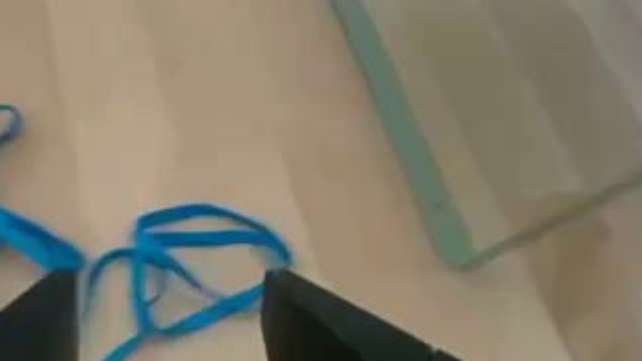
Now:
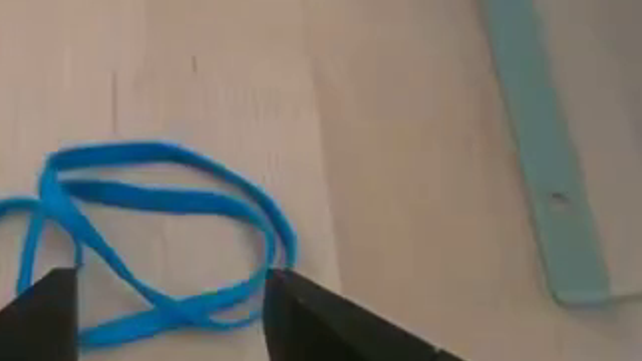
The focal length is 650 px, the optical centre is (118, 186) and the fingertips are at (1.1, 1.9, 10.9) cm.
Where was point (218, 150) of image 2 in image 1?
[233, 204]
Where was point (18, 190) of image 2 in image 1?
[120, 243]
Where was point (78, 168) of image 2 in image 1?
[154, 225]
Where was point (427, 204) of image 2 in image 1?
[361, 220]
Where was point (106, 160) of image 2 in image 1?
[170, 218]
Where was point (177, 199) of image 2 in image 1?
[217, 236]
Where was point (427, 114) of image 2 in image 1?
[351, 166]
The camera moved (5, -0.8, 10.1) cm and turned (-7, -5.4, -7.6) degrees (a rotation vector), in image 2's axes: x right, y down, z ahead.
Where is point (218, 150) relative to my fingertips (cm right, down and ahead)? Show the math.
Match in image 1: (233, 204)
Lens distortion: small
Corrected for the turn = (233, 204) rotated by (7, 5.4, 7.6) degrees = (300, 144)
Parallax in x = 300 - 218 = 82 px
Pixels from centre = 300 - 118 = 182 px
Depth = (focal length * move right - pixels from centre * move ahead) / parallax = (650 * 5 - 182 * 10.1) / 82 = (3250 - 1838.2) / 82 = 1411.8 / 82 = 17.2 cm
Right of the camera = (x - centre x) * depth / focal length = (218 - 118) * 17.2 / 650 = 2.6 cm
Down from the camera = (y - centre y) * depth / focal length = (150 - 186) * 17.2 / 650 = -1.0 cm
From the fingertips = (right, down, depth) - fingertips = (2.6, -1.0, 17.2) - (1.1, 1.9, 10.9) = (1.5, -2.9, 6.3) cm
If I closed now, would that point be between the fingertips? no
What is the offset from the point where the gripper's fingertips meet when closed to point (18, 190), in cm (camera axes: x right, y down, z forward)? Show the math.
Match in image 1: (120, 243)
Lens distortion: small
Corrected for the turn = (120, 243) rotated by (7, 5.4, 7.6) degrees = (179, 168)
Parallax in x = 179 - 18 = 161 px
Pixels from centre = 179 - 118 = 61 px
Depth = (focal length * move right - pixels from centre * move ahead) / parallax = (650 * 5 - 61 * 10.1) / 161 = (3250 - 616.1) / 161 = 2633.9 / 161 = 16.4 cm
Right of the camera = (x - centre x) * depth / focal length = (18 - 118) * 16.4 / 650 = -2.5 cm
Down from the camera = (y - centre y) * depth / focal length = (190 - 186) * 16.4 / 650 = 0.1 cm
From the fingertips = (right, down, depth) - fingertips = (-2.5, 0.1, 16.4) - (1.1, 1.9, 10.9) = (-3.6, -1.8, 5.5) cm
If I closed now, would that point be between the fingertips? no
